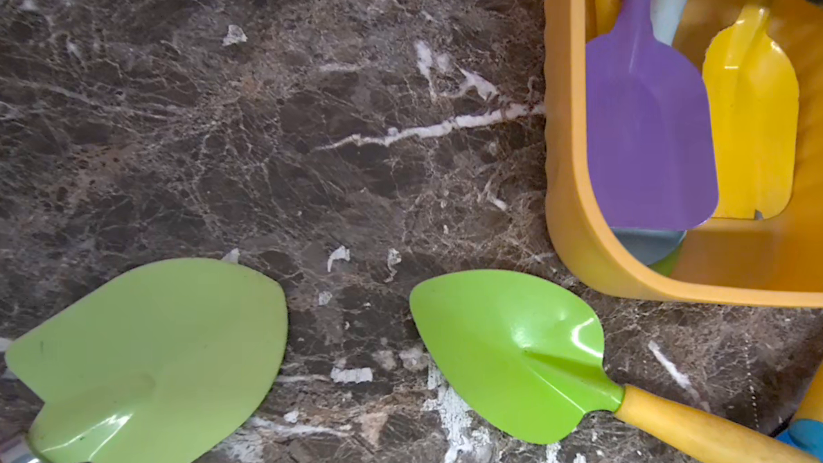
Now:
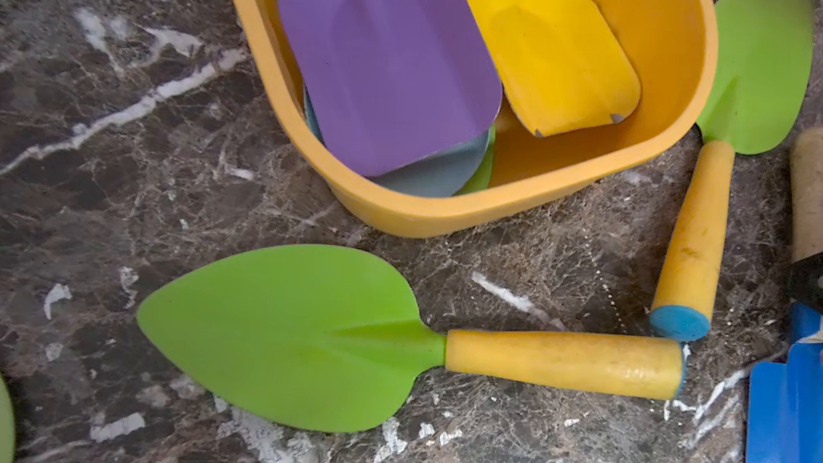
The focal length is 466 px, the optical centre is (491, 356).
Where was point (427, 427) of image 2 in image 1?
[580, 458]
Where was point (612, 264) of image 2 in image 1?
[762, 371]
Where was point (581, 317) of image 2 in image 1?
[726, 408]
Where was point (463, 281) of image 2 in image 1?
[641, 345]
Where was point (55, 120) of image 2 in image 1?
[377, 119]
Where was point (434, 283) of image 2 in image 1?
[617, 339]
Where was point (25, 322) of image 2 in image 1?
[312, 268]
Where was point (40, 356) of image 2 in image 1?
[314, 299]
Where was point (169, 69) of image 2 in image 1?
[468, 105]
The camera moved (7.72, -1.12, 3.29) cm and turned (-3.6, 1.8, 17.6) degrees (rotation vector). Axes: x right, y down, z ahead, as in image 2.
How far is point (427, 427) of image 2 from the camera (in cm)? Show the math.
Match in image 1: (580, 458)
Lens distortion: small
Without the rotation = (580, 458) rotated by (3.6, -1.8, -17.6) degrees = (586, 399)
Disparity in x = 586 - 427 = 159 px
Pixels from centre = 586 - 491 = 95 px
Depth = (focal length * move right - pixels from centre * move ahead) / disparity = (466 * 7.72 - 95 * 3.29) / 159 = (3597.52 - 312.55) / 159 = 3284.97 / 159 = 20.7 cm
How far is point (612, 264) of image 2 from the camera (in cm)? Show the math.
Match in image 1: (762, 371)
Lens distortion: small
Without the rotation = (762, 371) rotated by (3.6, -1.8, -17.6) degrees = (732, 263)
Disparity in x = 732 - 612 = 120 px
Pixels from centre = 732 - 491 = 241 px
Depth = (focal length * move right - pixels from centre * move ahead) / disparity = (466 * 7.72 - 241 * 3.29) / 120 = (3597.52 - 792.89) / 120 = 2804.63 / 120 = 23.4 cm
